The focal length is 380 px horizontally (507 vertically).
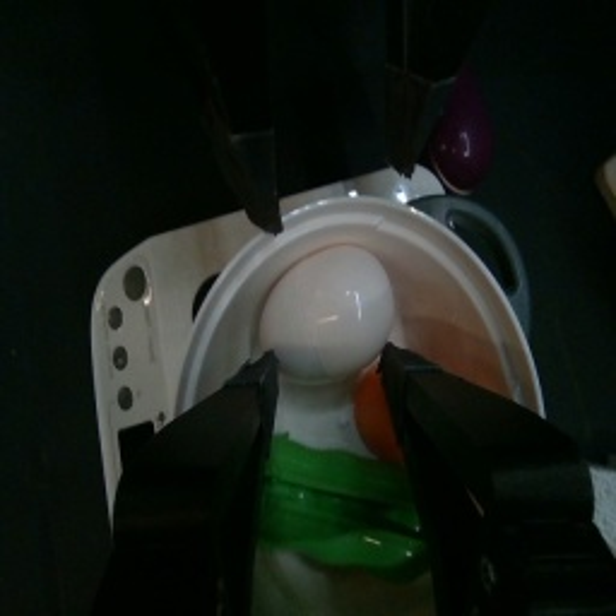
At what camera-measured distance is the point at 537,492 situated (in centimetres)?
7.0

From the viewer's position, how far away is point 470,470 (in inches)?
3.05

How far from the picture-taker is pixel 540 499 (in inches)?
2.76

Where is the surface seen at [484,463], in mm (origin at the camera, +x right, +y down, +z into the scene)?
(34, 22, 72)

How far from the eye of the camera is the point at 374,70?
19.6 centimetres

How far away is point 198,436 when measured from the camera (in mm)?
83

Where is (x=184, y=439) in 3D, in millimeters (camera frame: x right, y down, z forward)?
(-27, 21, 82)

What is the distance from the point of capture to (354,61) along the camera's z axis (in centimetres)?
19.7

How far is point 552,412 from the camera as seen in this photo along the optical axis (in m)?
0.173

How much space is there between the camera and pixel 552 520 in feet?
0.231

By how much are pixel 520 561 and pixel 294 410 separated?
4.07 inches
